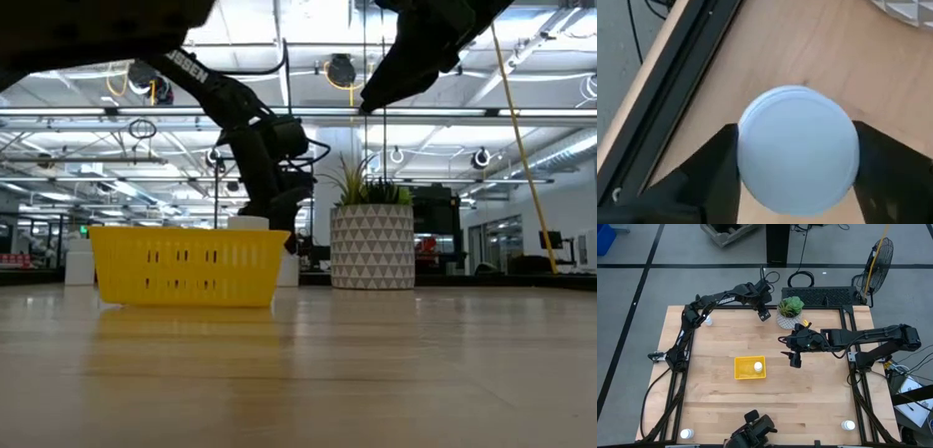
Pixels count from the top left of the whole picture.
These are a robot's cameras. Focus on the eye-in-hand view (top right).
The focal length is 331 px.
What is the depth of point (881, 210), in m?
0.080
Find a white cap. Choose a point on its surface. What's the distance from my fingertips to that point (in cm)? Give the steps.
Where the fingertips would meet: at (791, 133), depth ≈ 11.0 cm
White cap: at (799, 151), depth ≈ 9.1 cm
Ahead = object depth - fingertip depth = 9.1 - 11.0 = -1.9 cm
Right of the fingertips ≈ 0.1 cm
Down from the fingertips ≈ 0.2 cm
Distance = √(ahead² + right² + down²) = √((-1.9)² + 0.1² + 0.2²) = 1.9 cm
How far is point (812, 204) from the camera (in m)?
0.090
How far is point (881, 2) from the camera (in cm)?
15.4
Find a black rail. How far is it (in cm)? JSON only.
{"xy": [696, 21], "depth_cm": 14.6}
